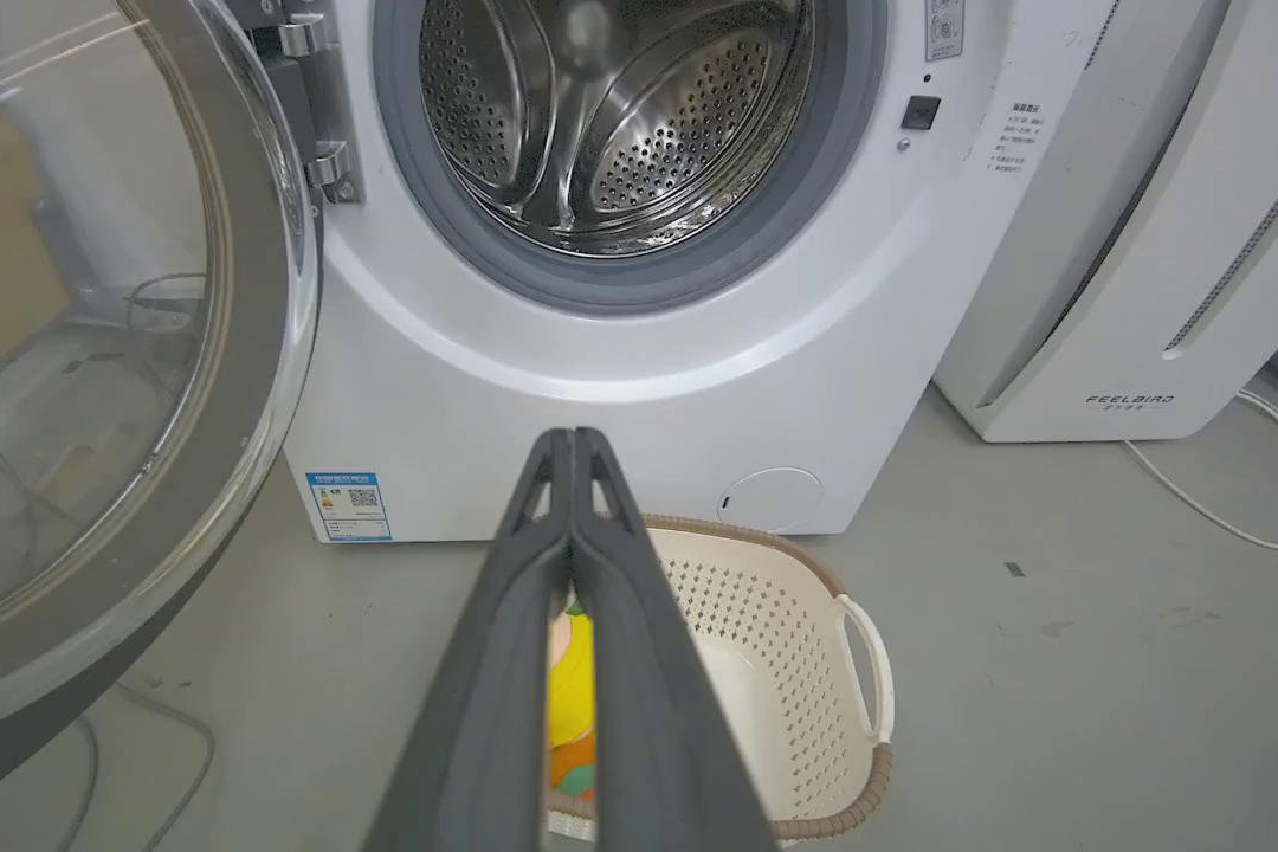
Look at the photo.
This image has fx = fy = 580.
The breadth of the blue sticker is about 7.1 centimeters.
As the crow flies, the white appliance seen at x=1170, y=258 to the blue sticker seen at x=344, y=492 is 97.0 centimeters.
